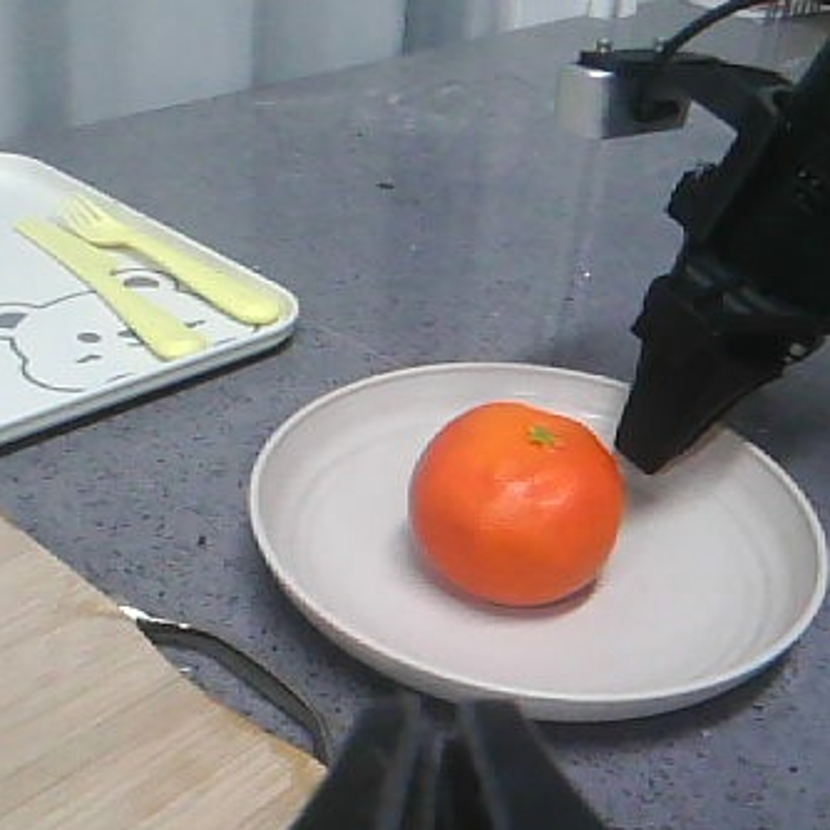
How wide do my fingers need to spread to hold the orange at [515, 490]?
I'd say 2.7 inches.
